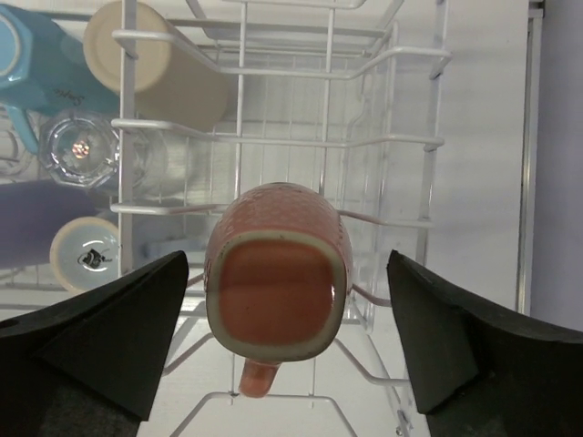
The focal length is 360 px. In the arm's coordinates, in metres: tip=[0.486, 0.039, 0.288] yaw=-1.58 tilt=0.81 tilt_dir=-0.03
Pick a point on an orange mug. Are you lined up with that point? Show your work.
Orange mug: pixel (278, 278)
Where the gripper would land, going straight down: (286, 260)
Gap right in the picture: about -0.001 m
Gap up in the picture: about 0.002 m
Picture right, in the arm's axes = (cos(yaw), sin(yaw)) = (cos(-1.58), sin(-1.58)) = (-0.009, -1.000)
Picture up, in the arm's axes = (-sin(yaw), cos(yaw)) = (1.000, -0.009)
Move = gap right * picture right + gap up * picture up = -0.001 * (-0.009, -1.000) + 0.002 * (1.000, -0.009) = (0.002, 0.001) m
Goal = tip + move = (0.486, 0.039) + (0.002, 0.001) = (0.488, 0.040) m
Length of the move = sqrt(0.002^2 + 0.001^2) = 0.002 m
Lined up (within 0.02 m)? 0.002 < 0.02, so yes
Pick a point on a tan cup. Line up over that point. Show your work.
Tan cup: pixel (159, 68)
Where the gripper would land, going straight down: (286, 260)
Gap right in the picture: about -0.086 m
Gap up in the picture: about 0.111 m
Picture right, in the arm's axes = (cos(yaw), sin(yaw)) = (cos(-1.58), sin(-1.58)) = (-0.009, -1.000)
Picture up, in the arm's axes = (-sin(yaw), cos(yaw)) = (1.000, -0.009)
Move = gap right * picture right + gap up * picture up = -0.086 * (-0.009, -1.000) + 0.111 * (1.000, -0.009) = (0.112, 0.085) m
Goal = tip + move = (0.486, 0.039) + (0.112, 0.085) = (0.598, 0.124) m
Length of the move = sqrt(0.112^2 + 0.085^2) = 0.141 m
Lined up before moving (within 0.02 m)? 0.141 >= 0.02, so no
